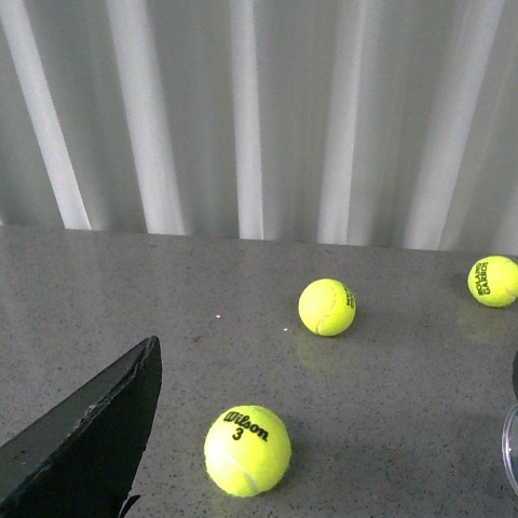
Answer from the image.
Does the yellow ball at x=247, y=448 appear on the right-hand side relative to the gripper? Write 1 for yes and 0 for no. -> 0
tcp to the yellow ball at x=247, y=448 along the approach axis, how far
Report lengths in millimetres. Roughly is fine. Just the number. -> 134
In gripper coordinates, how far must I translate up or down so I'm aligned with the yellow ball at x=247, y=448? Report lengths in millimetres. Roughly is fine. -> down by 212
